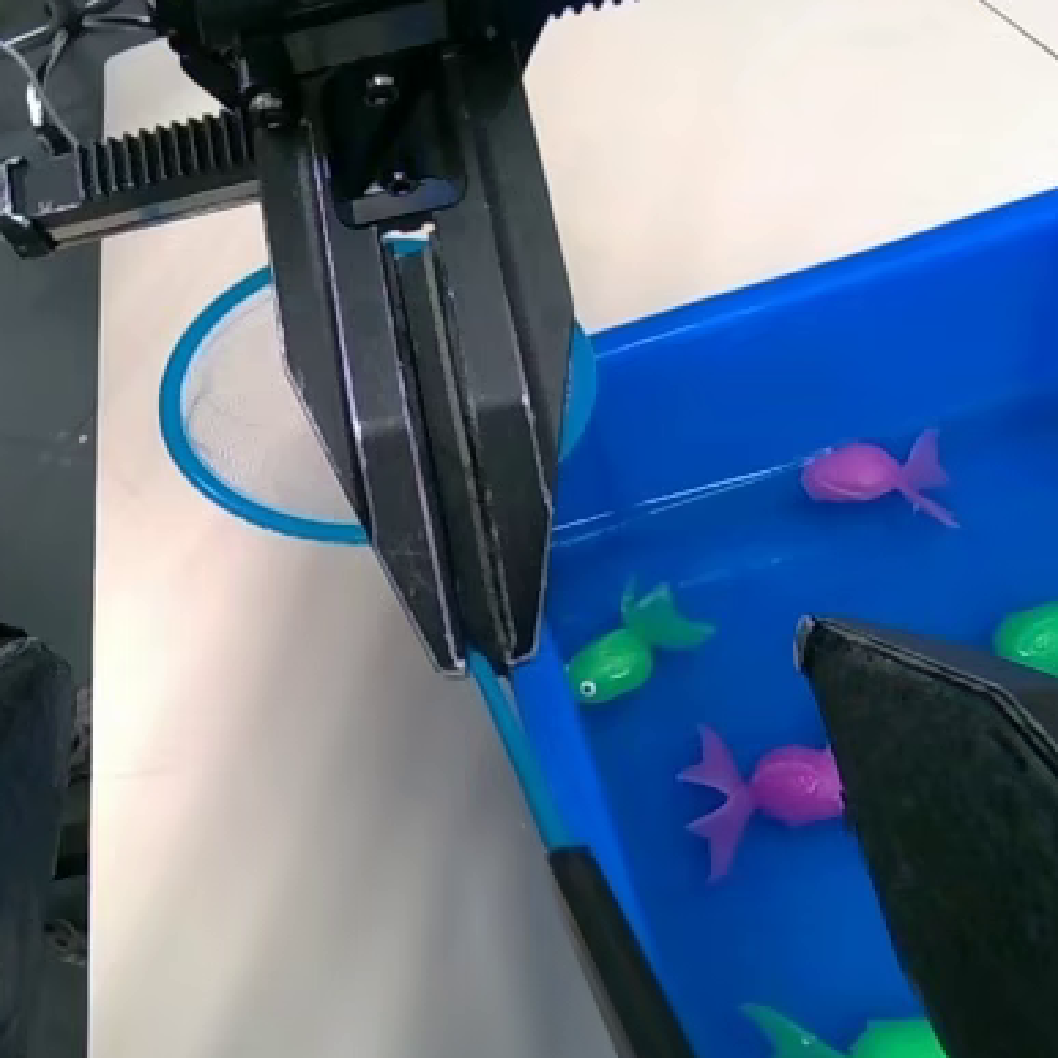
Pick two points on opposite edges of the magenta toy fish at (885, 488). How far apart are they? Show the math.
Actual size ≈ 3.2 cm
Endpoints: (819, 500), (943, 478)
Size in pixels = √((943 - 819)² + (500 - 478)²) = 126 px
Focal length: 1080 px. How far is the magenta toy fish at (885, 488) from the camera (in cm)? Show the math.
Depth = focal length · actual size / size in pixels = 1080 · 3.2 / 126 = 27.4 cm
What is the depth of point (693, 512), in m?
0.296
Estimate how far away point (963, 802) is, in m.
0.075
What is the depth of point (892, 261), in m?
0.265
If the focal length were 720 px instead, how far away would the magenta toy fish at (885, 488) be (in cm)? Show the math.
Depth = focal length · actual size / size in pixels = 720 · 3.2 / 126 = 18.3 cm
